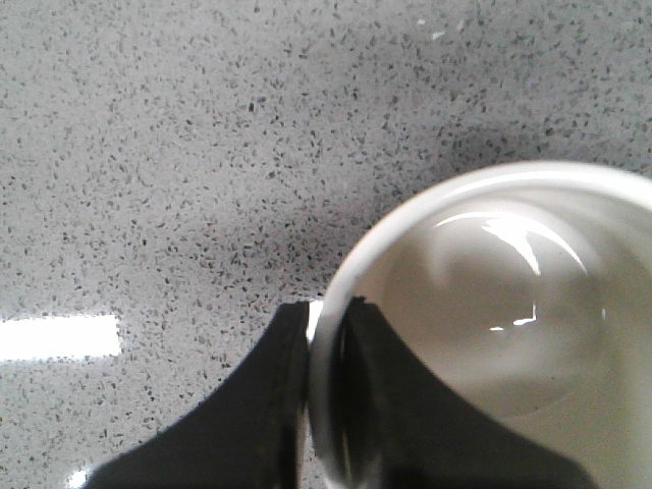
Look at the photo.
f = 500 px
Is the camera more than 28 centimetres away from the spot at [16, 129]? no
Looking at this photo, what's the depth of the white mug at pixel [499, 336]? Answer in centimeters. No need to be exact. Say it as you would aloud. eighteen centimetres
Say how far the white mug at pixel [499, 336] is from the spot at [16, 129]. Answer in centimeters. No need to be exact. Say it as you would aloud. twenty-two centimetres
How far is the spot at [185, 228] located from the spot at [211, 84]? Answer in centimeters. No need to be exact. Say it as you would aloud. six centimetres
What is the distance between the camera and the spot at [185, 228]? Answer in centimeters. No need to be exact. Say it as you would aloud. twenty-one centimetres
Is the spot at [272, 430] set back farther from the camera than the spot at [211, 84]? no
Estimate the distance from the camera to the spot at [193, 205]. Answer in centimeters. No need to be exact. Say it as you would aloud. twenty-one centimetres
